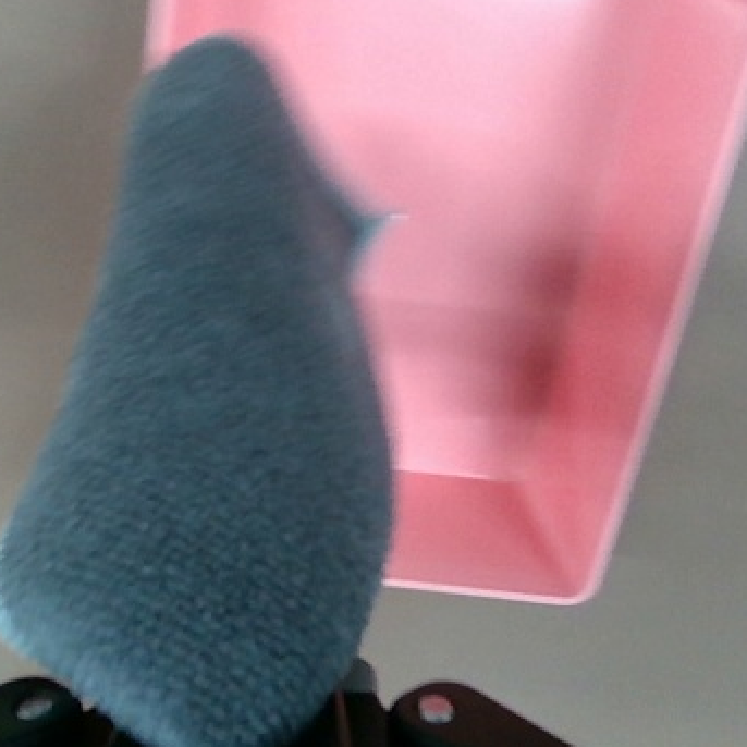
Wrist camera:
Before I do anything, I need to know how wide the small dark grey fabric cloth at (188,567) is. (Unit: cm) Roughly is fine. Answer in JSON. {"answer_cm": 6}
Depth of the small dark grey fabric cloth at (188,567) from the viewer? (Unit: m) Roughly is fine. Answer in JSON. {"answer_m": 0.11}
